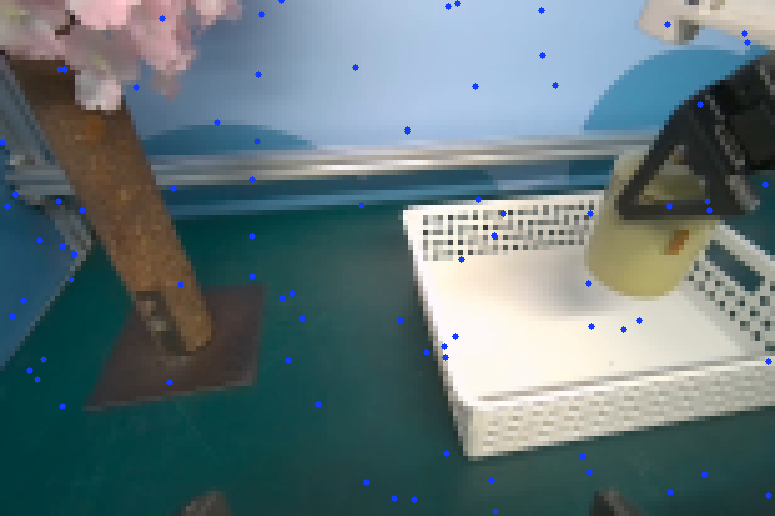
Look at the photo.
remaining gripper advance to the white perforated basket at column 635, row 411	15.1 cm
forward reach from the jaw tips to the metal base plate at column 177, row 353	22.2 cm
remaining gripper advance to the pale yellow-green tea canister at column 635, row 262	19.7 cm
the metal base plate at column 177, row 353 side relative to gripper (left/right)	Left
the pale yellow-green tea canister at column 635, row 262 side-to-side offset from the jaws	16.9 cm to the right
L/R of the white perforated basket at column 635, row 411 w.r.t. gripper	Right
